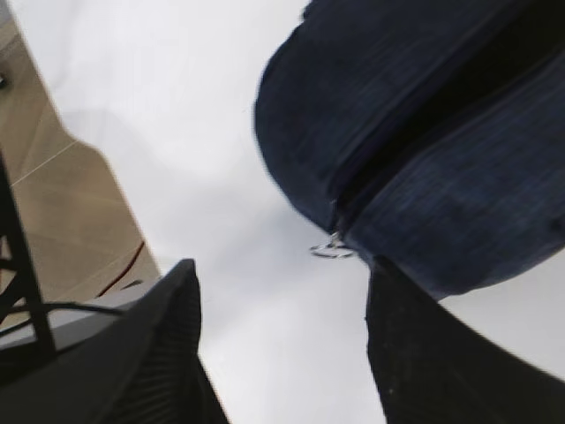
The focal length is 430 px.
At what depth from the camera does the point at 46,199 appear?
1224 mm

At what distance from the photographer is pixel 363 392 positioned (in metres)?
0.320

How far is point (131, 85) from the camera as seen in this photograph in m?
0.459

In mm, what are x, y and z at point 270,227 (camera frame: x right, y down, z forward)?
(-12, 28, 377)

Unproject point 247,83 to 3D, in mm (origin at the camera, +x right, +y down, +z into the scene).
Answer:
(-37, -114, 438)

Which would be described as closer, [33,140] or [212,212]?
[212,212]

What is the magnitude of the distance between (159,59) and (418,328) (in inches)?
17.66

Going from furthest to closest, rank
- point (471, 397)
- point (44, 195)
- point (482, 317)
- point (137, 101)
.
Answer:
point (44, 195) > point (137, 101) > point (482, 317) > point (471, 397)

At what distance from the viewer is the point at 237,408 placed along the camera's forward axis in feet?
1.082

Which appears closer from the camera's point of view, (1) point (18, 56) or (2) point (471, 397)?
(2) point (471, 397)

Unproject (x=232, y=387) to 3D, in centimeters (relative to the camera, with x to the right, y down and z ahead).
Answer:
(-4.0, 14.7, 33.6)

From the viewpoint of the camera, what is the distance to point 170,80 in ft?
1.485

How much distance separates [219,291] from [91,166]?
1019 mm

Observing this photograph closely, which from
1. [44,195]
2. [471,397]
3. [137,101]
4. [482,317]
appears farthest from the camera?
[44,195]

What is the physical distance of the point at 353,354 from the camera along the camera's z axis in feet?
1.083

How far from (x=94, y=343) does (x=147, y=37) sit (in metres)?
0.464

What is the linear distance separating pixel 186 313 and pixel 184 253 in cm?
28.6

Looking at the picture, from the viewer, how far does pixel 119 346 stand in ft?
0.251

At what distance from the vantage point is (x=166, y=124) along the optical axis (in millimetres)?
433

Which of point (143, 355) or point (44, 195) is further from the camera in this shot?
point (44, 195)

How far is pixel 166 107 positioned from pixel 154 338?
390mm

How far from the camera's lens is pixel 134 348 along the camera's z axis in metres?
0.076

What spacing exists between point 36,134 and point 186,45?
3.478 ft
